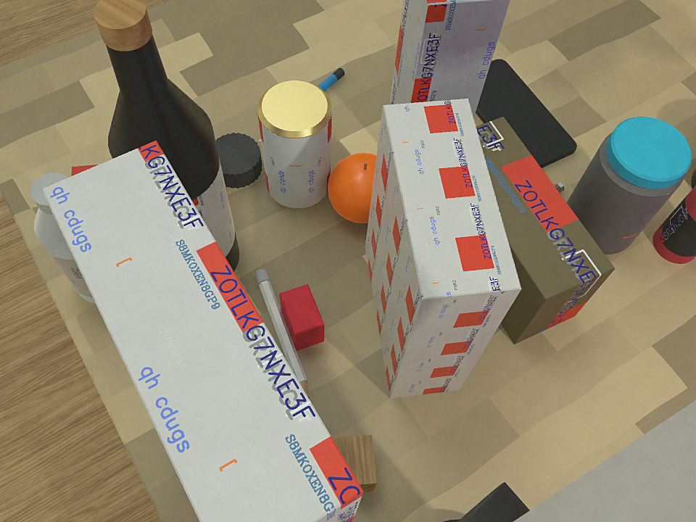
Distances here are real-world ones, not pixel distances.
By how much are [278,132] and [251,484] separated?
373 millimetres

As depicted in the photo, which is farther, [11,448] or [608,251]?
[11,448]

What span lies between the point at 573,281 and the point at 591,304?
0.118 metres

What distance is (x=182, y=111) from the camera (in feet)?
1.509

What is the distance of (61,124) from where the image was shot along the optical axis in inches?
28.55

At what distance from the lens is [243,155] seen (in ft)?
2.248

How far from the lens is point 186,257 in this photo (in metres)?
0.315

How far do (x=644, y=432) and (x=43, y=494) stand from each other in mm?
959

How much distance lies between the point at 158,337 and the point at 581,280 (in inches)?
14.63

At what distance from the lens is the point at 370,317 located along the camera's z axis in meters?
0.633

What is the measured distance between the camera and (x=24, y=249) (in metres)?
1.328

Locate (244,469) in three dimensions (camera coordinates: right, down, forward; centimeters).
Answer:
(-4.2, 8.4, 27.1)

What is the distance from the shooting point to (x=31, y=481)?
44.25 inches

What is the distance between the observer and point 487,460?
1.887 feet

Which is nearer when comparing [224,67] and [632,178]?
[632,178]

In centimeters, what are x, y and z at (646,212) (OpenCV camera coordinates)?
(26.7, -4.3, 60.0)
